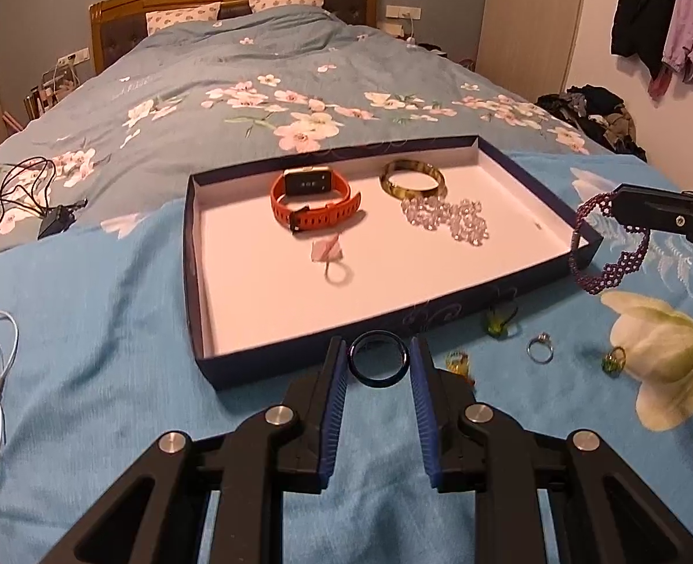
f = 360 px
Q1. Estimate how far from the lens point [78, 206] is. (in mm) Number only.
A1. 466

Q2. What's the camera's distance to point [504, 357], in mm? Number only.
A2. 197

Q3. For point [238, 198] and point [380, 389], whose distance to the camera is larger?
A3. point [238, 198]

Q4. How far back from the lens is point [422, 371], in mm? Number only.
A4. 100

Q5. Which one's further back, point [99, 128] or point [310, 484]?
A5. point [99, 128]

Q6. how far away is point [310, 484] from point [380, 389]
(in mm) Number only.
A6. 118

